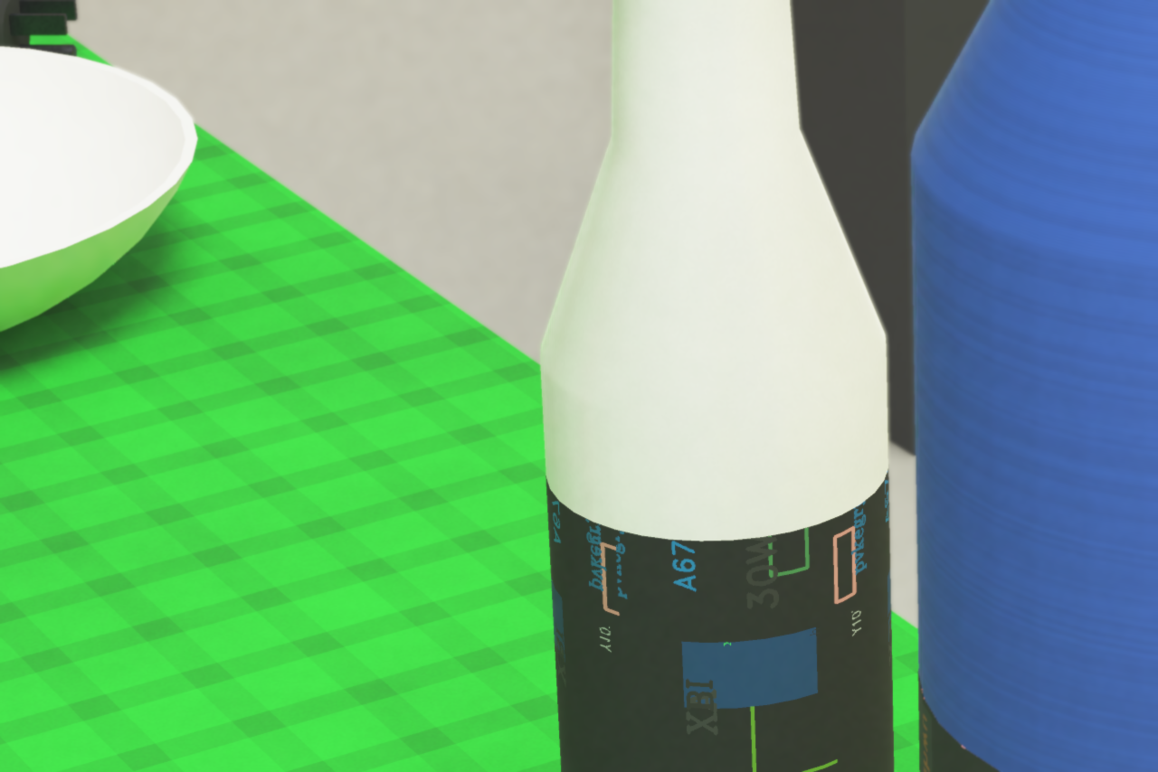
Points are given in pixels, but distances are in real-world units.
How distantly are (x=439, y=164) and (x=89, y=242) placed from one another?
103.26 inches

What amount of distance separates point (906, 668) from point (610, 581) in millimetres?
203

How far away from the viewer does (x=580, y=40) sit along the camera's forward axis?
3.993 m

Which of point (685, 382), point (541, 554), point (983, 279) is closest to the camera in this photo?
point (983, 279)

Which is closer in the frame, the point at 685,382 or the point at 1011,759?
the point at 1011,759

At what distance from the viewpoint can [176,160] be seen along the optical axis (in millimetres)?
1162

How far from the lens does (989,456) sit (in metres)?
0.584

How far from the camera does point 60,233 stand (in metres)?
1.194

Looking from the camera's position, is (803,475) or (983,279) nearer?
(983,279)

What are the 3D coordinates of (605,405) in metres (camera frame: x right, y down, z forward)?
(0.004, 0.003, 0.758)

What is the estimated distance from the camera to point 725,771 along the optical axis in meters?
0.779

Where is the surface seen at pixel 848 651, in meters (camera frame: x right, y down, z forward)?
(0.047, 0.046, 0.779)

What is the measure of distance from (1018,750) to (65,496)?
49.7 cm

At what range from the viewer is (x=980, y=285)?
1.889ft

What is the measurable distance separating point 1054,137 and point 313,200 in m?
3.114

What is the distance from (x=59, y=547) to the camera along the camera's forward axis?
3.397 ft

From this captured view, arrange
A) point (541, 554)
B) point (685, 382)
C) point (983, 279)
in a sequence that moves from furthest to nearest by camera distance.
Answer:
point (541, 554)
point (685, 382)
point (983, 279)

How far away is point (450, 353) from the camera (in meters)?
1.128

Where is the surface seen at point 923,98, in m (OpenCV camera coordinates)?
(0.234, -0.196, 3.055)

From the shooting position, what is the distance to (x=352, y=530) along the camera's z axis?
103.7cm

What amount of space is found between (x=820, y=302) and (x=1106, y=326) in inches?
7.72

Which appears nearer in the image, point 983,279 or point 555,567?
point 983,279

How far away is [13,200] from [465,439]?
0.636 ft
